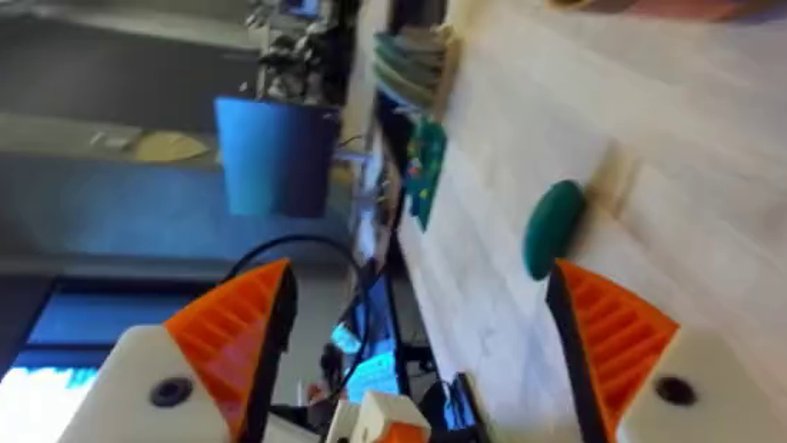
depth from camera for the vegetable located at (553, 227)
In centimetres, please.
40.9 cm
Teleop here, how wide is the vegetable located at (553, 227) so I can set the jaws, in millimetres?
39 mm
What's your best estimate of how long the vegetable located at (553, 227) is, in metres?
0.084 m
